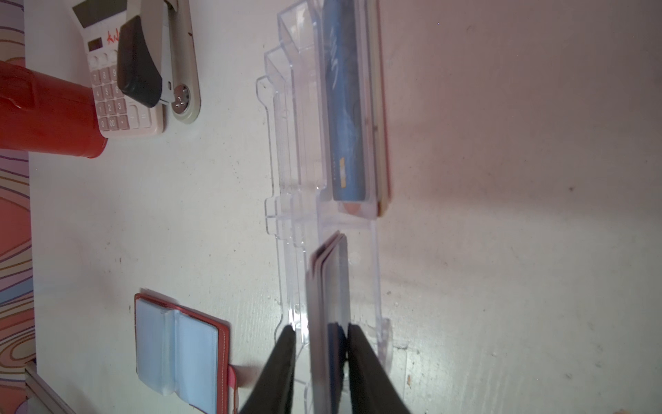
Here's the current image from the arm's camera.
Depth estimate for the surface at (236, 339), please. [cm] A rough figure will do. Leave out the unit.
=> 24
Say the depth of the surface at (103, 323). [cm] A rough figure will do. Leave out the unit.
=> 35
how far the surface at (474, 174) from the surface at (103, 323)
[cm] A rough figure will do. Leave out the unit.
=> 51
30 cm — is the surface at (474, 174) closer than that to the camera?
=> yes
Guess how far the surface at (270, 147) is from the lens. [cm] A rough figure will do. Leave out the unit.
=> 22
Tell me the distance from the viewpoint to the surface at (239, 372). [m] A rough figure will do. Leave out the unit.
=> 0.24
